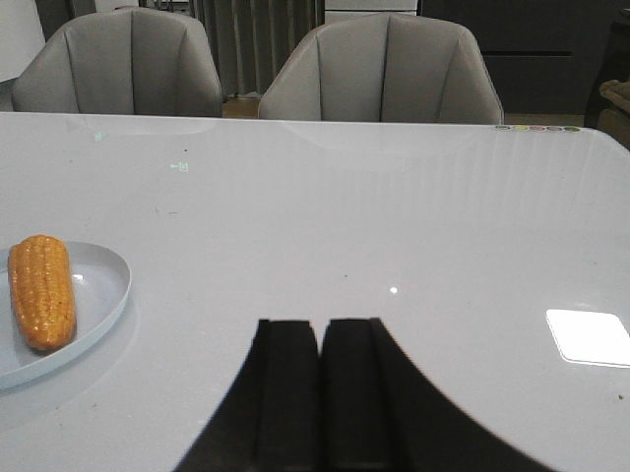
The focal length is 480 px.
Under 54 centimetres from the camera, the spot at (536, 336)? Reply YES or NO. YES
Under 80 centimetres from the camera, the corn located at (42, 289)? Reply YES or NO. YES
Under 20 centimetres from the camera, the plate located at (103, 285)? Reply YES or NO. NO
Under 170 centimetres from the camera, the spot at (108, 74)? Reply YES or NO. YES
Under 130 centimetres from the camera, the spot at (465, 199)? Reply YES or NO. YES
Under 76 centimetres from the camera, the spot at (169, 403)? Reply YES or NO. YES
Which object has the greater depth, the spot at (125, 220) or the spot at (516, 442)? The spot at (125, 220) is further.
